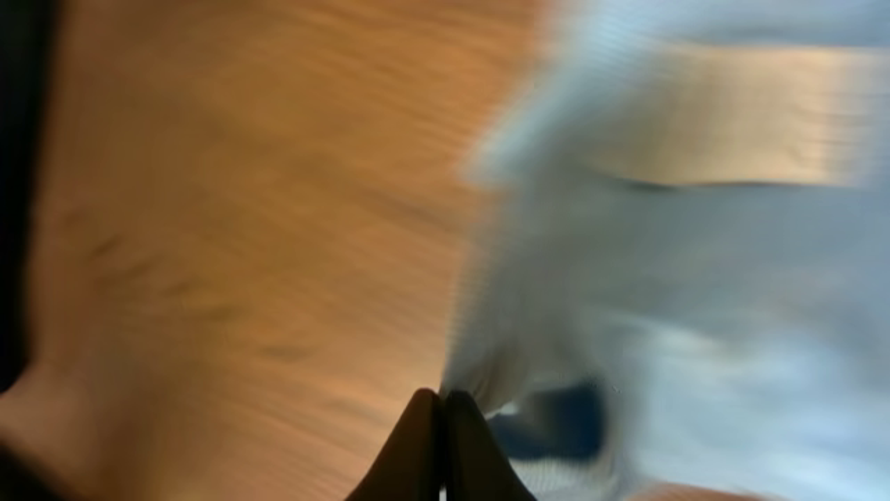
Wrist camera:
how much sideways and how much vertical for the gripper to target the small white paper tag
0.098 m to the right, 0.051 m up
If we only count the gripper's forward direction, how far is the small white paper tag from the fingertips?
0.075 m
